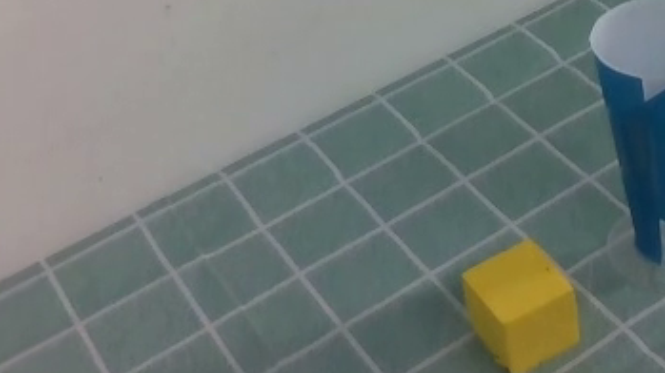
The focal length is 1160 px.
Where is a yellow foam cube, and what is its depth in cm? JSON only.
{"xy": [519, 297], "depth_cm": 49.3}
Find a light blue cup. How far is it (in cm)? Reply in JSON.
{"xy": [664, 50], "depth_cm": 48.0}
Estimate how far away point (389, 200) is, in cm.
60.9
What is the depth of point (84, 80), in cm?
57.6
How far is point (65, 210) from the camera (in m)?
0.605
